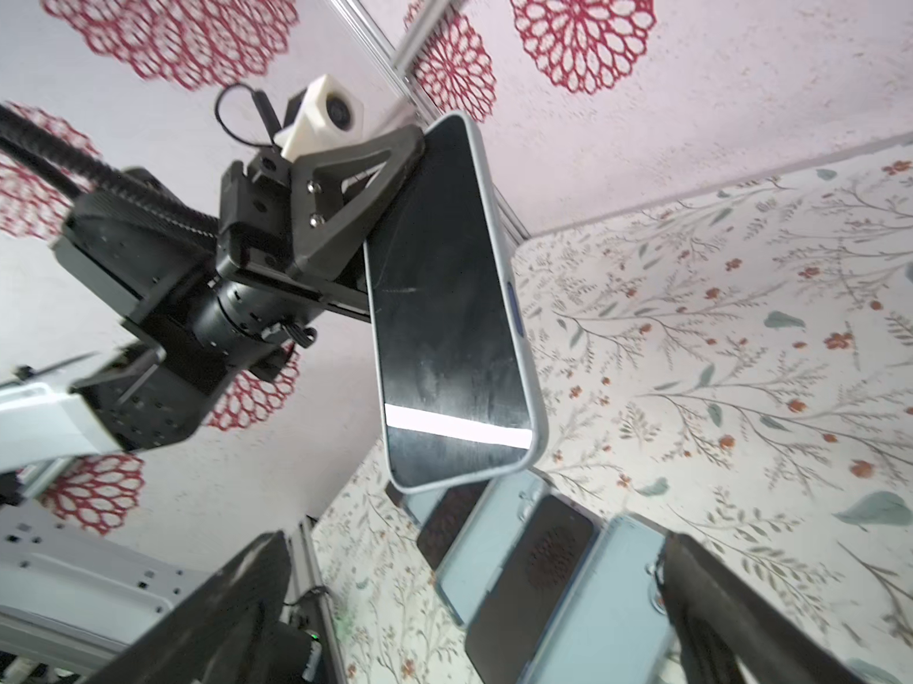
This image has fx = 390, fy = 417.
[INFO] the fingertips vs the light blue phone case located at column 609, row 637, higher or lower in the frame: Higher.
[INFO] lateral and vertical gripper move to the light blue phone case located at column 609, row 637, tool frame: 9.6 cm to the right; 21.7 cm down.
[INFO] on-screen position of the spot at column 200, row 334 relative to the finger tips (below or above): Above.
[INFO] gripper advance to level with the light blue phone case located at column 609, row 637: 9.3 cm.
